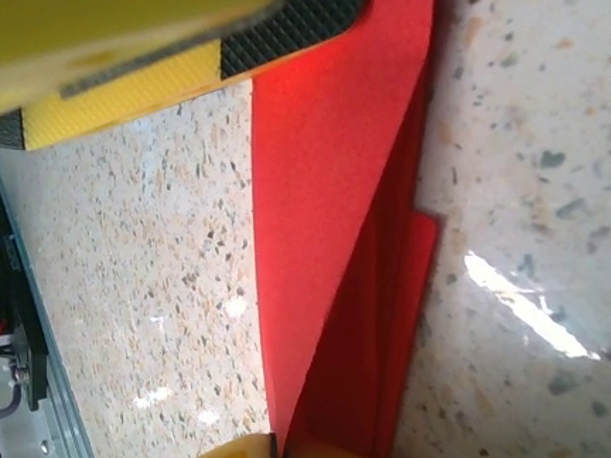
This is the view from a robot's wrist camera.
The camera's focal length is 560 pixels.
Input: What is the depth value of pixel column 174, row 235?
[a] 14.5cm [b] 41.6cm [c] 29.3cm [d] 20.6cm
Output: a
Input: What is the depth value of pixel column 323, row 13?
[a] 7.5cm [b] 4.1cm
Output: a
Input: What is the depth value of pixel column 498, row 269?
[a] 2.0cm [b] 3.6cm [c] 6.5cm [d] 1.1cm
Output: c
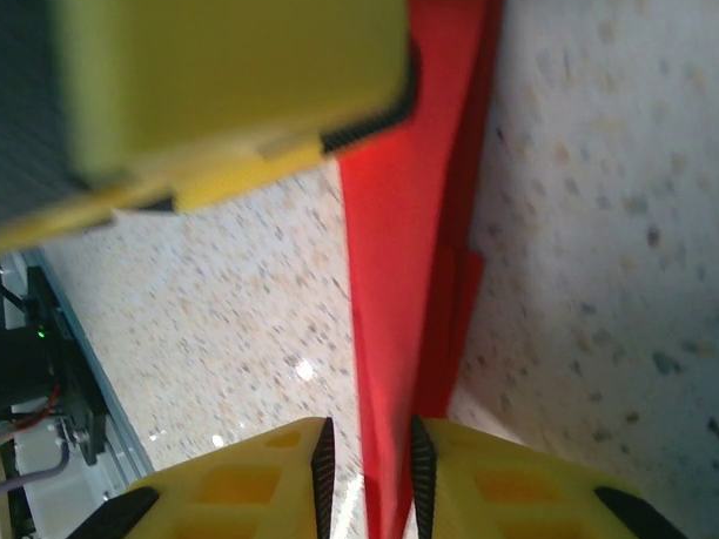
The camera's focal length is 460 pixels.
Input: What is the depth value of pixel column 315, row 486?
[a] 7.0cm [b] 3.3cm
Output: a
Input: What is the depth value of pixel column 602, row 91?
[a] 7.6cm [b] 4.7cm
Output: a
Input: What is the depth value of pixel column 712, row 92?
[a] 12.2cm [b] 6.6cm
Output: b
